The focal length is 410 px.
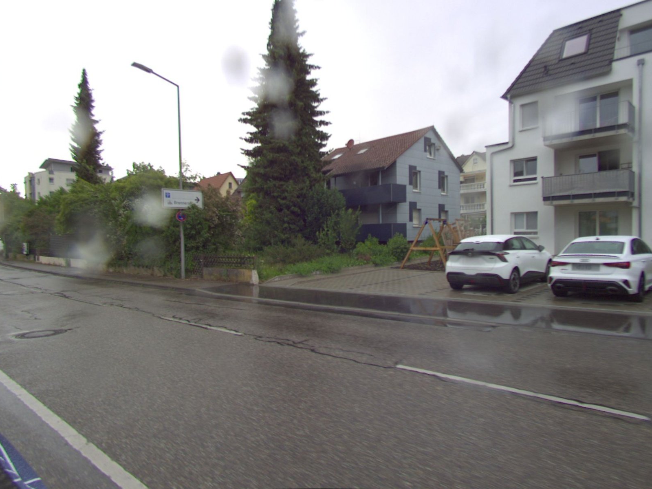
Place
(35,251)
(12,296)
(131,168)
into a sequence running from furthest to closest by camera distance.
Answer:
1. (131,168)
2. (35,251)
3. (12,296)

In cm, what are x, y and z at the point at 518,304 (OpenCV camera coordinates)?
(466, 141, 991)

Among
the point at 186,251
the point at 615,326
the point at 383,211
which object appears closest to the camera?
the point at 615,326

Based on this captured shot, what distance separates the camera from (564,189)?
62.3 ft

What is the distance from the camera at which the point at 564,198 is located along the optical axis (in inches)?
749

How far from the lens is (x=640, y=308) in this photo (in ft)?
27.2

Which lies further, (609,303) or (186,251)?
(186,251)

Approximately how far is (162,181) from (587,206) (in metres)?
24.8

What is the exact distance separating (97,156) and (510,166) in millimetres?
33209

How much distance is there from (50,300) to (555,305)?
14.0m

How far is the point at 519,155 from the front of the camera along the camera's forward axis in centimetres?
2190

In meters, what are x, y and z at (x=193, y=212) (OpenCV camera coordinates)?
(-6.70, -1.58, 20.45)

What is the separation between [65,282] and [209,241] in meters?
7.61

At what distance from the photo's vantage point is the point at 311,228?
23.1 m

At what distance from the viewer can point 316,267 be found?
17.4m

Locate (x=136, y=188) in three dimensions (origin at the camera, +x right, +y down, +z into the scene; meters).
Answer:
(-11.72, -3.37, 25.01)

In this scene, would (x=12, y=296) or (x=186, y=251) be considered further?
(x=186, y=251)

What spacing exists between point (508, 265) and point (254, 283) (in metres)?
8.71

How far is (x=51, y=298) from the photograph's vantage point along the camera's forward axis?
1299 cm

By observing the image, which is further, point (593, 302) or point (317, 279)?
point (317, 279)

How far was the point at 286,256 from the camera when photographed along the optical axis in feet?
62.3

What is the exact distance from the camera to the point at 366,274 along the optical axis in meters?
16.8

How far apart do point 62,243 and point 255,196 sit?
58.7 feet
